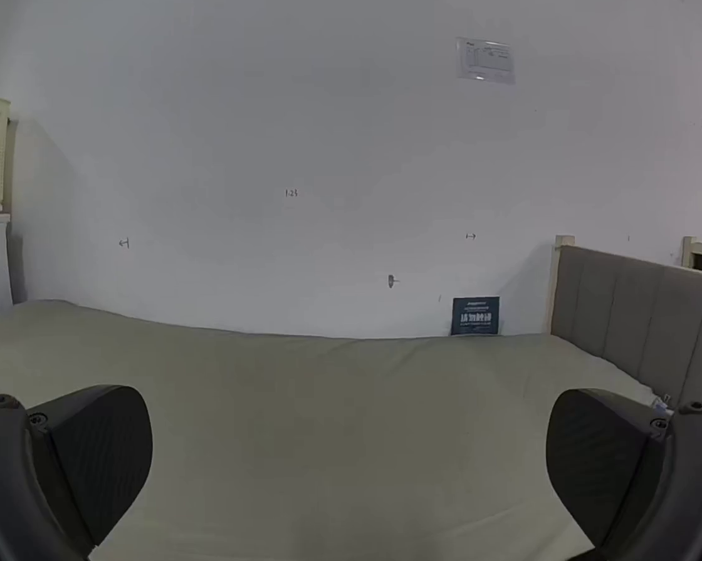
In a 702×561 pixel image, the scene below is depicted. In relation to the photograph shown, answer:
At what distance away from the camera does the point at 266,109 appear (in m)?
1.045

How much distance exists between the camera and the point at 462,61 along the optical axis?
101.5 centimetres

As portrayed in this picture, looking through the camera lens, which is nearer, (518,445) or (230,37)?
(518,445)

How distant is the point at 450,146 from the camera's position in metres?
1.077

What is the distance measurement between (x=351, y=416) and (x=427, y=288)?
0.592m

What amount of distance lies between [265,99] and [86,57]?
2.787 ft

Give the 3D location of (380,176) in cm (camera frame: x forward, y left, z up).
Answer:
(109.5, -9.4, 32.9)

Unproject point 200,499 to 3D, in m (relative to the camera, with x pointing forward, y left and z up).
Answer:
(0.436, 0.214, -0.330)

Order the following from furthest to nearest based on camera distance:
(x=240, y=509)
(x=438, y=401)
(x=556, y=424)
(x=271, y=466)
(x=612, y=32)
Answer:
(x=612, y=32)
(x=438, y=401)
(x=271, y=466)
(x=240, y=509)
(x=556, y=424)

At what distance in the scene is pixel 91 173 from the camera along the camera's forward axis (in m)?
1.075

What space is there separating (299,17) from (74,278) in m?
1.320

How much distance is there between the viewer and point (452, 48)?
1005 mm

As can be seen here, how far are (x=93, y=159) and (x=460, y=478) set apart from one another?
58.24 inches

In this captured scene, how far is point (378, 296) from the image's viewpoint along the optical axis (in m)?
1.170

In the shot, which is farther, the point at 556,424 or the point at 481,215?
the point at 481,215

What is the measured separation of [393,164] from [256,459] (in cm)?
91.3

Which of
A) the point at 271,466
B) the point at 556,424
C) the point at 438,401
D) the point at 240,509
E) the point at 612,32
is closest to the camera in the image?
the point at 556,424

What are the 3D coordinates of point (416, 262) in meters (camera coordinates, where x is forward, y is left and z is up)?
(1.151, -0.214, 0.056)

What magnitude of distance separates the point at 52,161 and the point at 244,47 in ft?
3.049

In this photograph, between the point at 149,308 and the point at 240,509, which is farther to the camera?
the point at 149,308

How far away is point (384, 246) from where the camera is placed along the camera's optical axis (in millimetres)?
1139

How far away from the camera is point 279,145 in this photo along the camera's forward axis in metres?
1.070

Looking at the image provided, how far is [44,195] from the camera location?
108.6 centimetres
